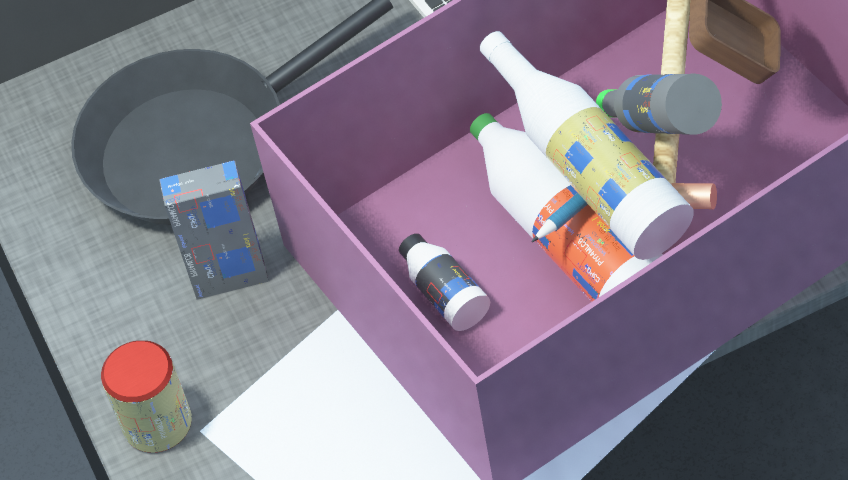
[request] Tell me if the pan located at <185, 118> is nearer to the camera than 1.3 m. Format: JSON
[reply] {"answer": false}
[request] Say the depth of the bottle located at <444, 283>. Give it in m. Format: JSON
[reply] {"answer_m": 2.50}
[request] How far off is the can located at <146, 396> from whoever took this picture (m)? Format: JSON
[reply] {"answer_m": 2.39}
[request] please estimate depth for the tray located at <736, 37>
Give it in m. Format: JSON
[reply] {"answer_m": 2.52}
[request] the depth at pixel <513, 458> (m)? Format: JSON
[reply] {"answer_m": 2.37}
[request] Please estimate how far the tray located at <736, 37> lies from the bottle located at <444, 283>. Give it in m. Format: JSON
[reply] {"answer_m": 0.41}
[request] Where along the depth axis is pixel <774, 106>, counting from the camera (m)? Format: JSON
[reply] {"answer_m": 2.65}
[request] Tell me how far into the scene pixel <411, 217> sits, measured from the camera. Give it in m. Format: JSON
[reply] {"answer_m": 2.61}
